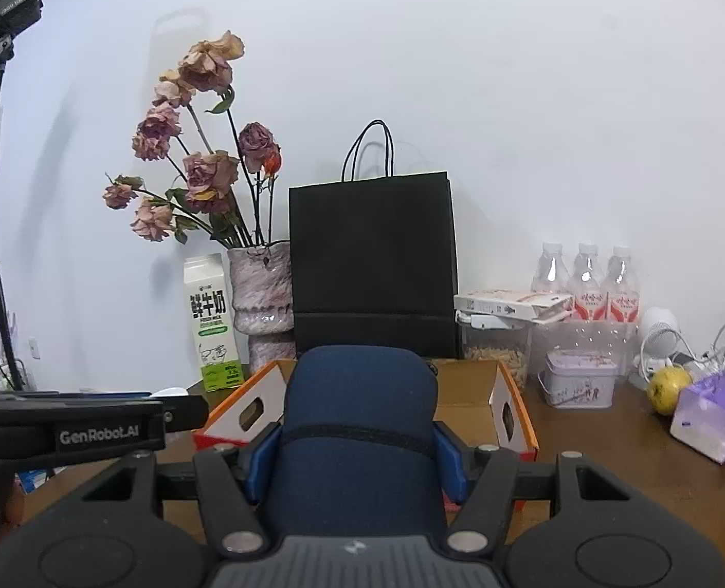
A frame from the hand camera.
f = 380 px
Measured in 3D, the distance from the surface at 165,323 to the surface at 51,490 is 57.8 centimetres.
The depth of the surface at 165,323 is 85.8 centimetres.
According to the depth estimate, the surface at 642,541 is 4.2 centimetres from the camera.
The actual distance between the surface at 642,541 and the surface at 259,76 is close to 83.8 centimetres.
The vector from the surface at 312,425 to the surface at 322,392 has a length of 1.5 centimetres.
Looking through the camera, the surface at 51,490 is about 31.3 centimetres away.
